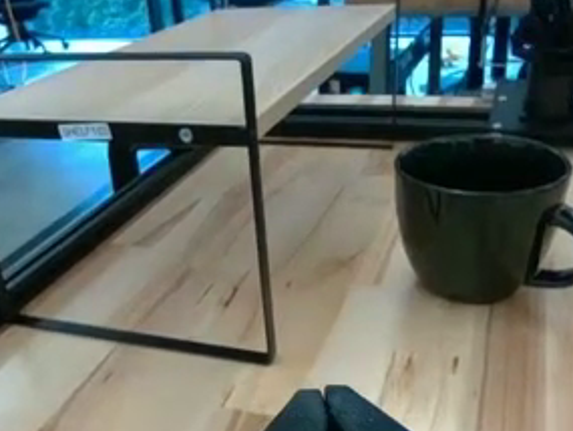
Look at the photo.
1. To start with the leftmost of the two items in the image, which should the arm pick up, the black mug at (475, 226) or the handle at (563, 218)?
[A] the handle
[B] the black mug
B
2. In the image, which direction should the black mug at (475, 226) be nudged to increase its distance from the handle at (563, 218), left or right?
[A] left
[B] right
A
